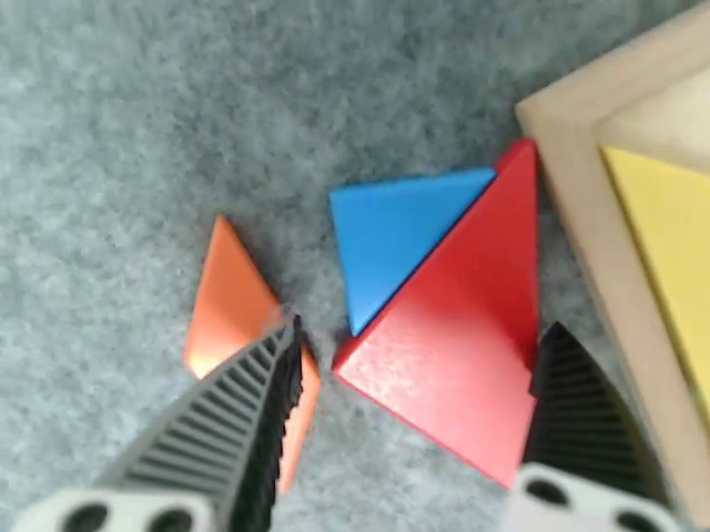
Operator: how far pixel (161, 42) from pixel (478, 360)
a. 245 mm
b. 53 mm
c. 25 mm
d. 114 mm
Robot: d. 114 mm
Operator: What is the depth value of pixel (320, 84)?
a. 33 mm
b. 242 mm
c. 64 mm
d. 125 mm
Robot: d. 125 mm
Operator: In this picture, how far from the camera is pixel (113, 160)?
a. 134 mm
b. 70 mm
Robot: a. 134 mm
Operator: Check: pixel (161, 42) nearer than 65 mm to camera?
a. No
b. Yes
Robot: a. No
Operator: Range to pixel (448, 58)?
a. 615 mm
b. 208 mm
c. 358 mm
d. 121 mm
Robot: d. 121 mm
